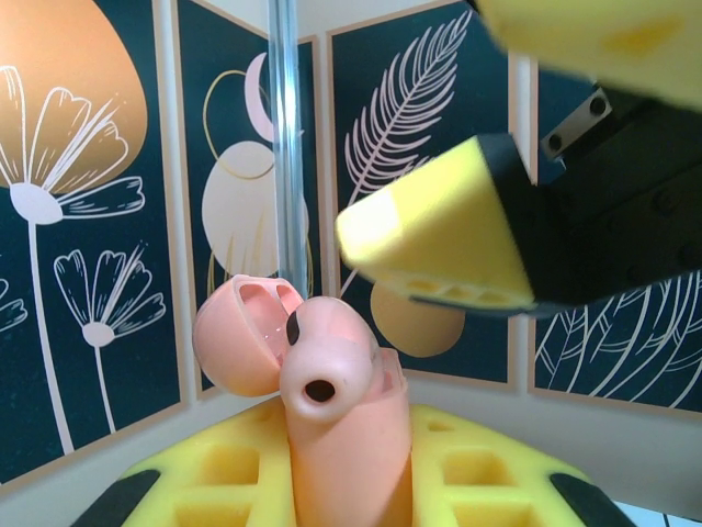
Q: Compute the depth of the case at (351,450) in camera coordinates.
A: Looks like 0.064 meters.
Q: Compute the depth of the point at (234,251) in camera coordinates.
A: Looks like 0.753 meters.
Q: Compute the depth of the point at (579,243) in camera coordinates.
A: Looks like 0.138 meters.
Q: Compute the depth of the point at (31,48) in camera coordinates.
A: Looks like 0.474 meters.
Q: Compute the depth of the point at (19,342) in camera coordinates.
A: Looks like 0.471 meters.
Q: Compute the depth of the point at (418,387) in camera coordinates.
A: Looks like 0.781 meters.
